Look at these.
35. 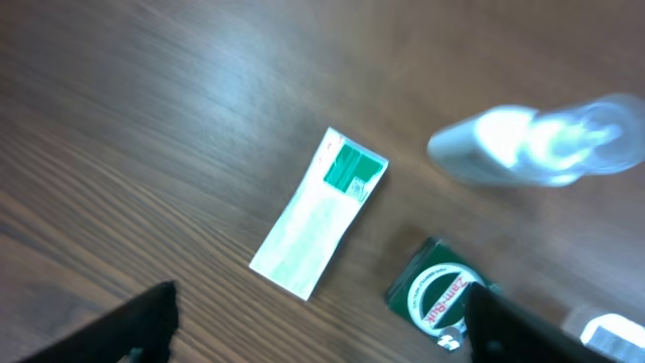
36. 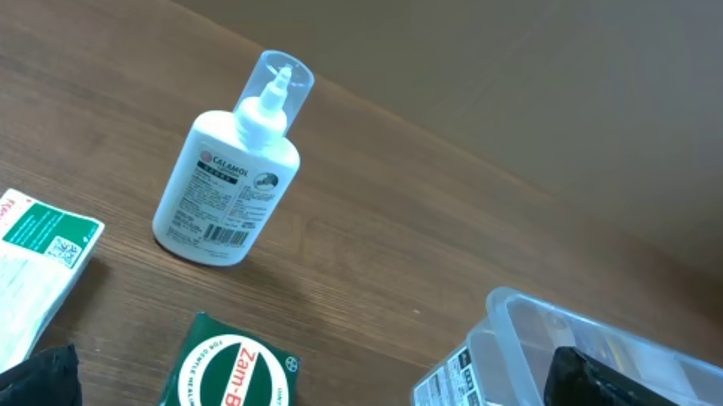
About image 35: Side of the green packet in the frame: right.
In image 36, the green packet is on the left.
